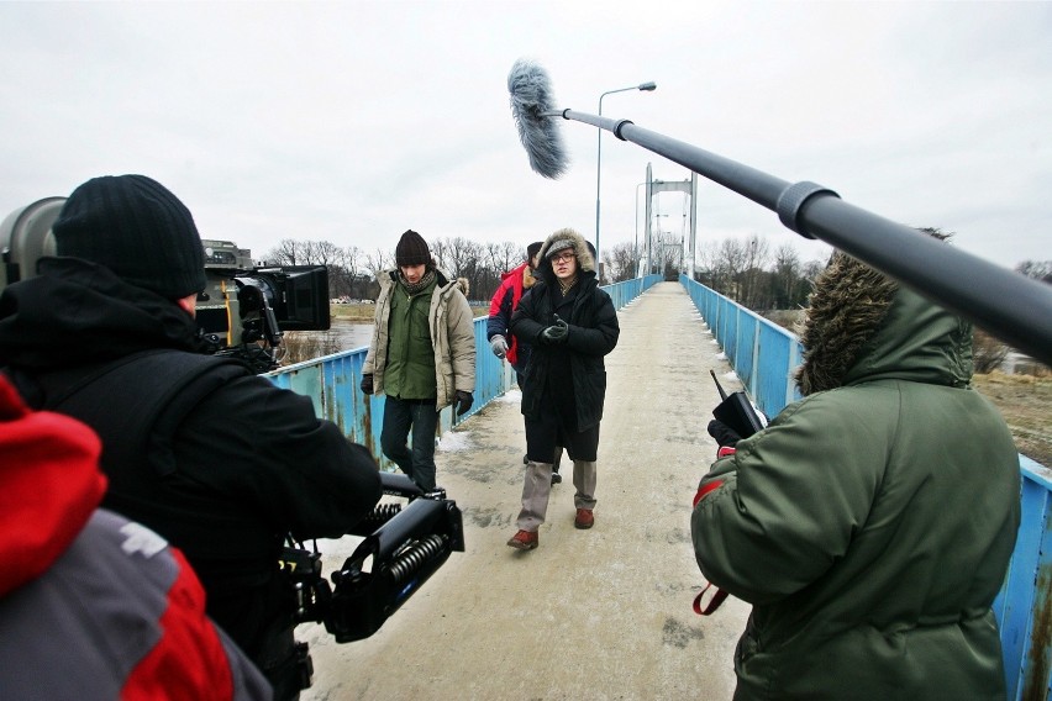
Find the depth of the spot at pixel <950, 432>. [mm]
1083 mm.

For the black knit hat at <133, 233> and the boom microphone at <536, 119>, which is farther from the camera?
The boom microphone lies farther out.

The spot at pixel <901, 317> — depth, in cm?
Its depth is about 111.7 cm.

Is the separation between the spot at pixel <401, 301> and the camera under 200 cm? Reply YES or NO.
NO

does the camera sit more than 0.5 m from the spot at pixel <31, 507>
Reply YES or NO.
YES

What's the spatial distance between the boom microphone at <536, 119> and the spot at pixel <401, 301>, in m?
Looks like 0.806 m.

